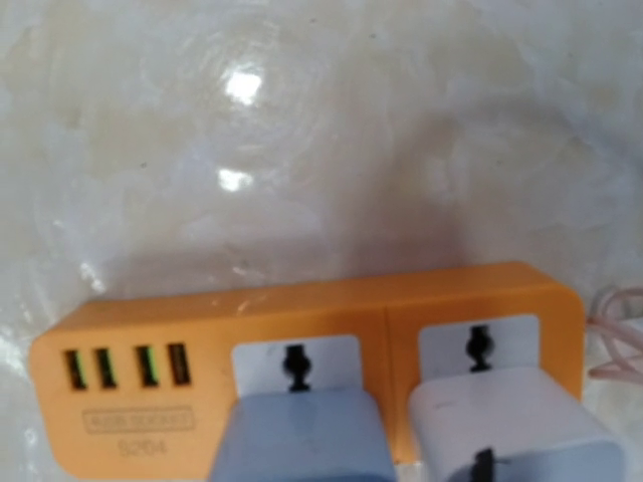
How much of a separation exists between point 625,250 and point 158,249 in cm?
15.7

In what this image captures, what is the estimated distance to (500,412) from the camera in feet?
0.363

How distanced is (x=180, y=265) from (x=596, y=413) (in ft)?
0.513

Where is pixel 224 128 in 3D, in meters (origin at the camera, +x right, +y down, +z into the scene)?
(-0.028, -0.035, 0.155)

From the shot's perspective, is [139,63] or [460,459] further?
[139,63]

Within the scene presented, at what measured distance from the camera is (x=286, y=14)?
15.0cm

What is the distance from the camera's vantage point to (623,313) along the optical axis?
163mm

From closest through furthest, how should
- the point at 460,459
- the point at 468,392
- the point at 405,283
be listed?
1. the point at 460,459
2. the point at 468,392
3. the point at 405,283

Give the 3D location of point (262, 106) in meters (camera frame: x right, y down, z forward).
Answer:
(-0.017, -0.041, 0.155)

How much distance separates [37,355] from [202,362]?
4.9 cm

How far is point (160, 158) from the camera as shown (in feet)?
0.514

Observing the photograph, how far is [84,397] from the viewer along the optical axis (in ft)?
0.445

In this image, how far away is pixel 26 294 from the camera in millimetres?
163

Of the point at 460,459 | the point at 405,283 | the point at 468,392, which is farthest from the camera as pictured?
the point at 405,283

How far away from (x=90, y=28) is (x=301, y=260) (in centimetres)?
10.2

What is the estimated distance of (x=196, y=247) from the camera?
0.161 metres

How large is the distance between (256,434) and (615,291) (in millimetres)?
129

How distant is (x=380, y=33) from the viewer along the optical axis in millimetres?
151

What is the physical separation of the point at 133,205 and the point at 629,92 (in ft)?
0.553

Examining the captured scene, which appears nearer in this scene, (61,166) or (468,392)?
(468,392)

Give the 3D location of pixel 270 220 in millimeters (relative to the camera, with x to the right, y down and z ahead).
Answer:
(-14, -7, 159)

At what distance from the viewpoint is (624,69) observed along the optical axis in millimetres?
152

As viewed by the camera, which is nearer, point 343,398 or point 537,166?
point 343,398
